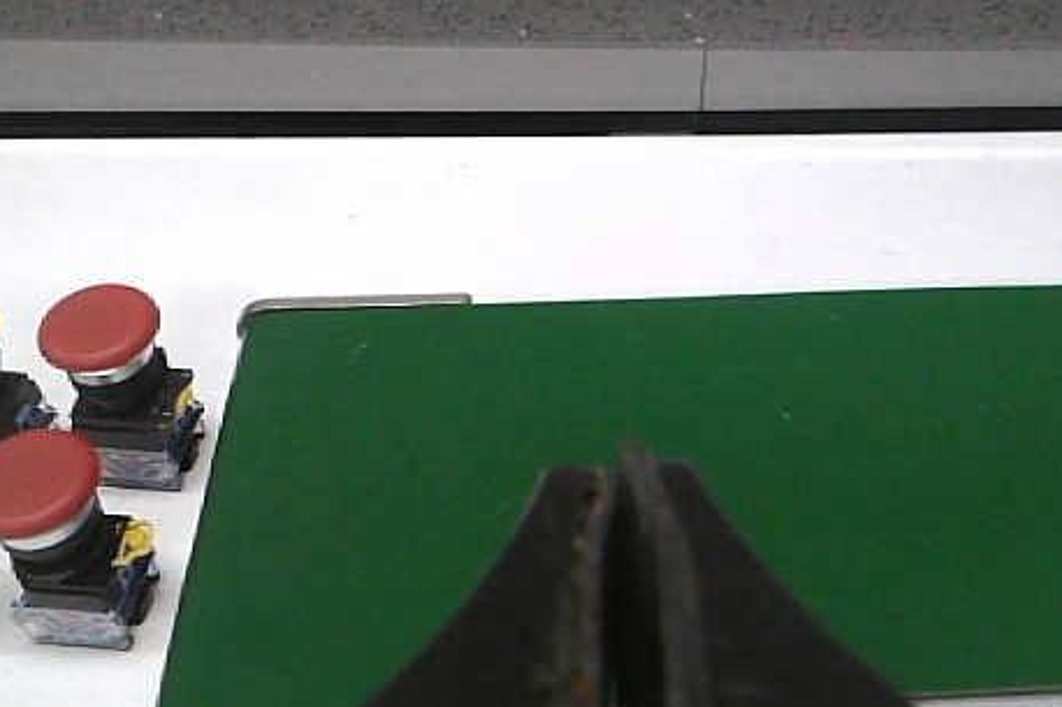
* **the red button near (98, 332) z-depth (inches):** 14.8
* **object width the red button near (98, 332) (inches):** 1.5
